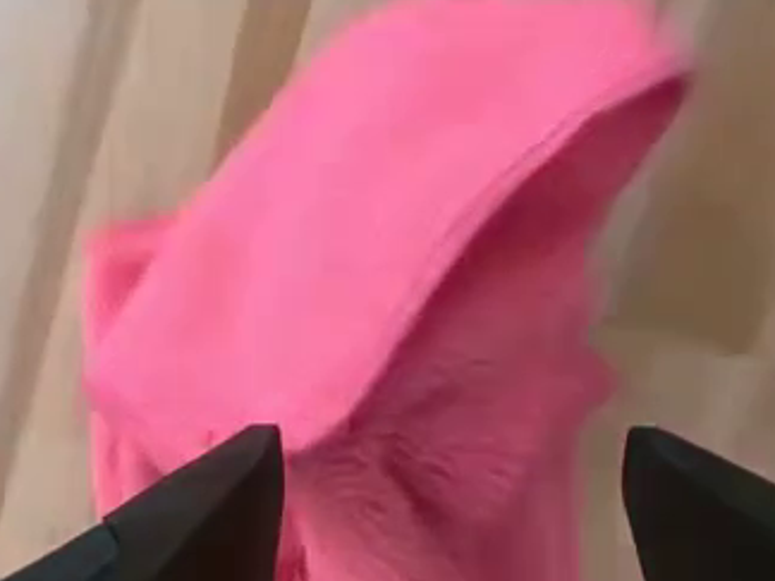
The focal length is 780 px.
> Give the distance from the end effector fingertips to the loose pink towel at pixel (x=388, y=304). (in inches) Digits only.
1.2
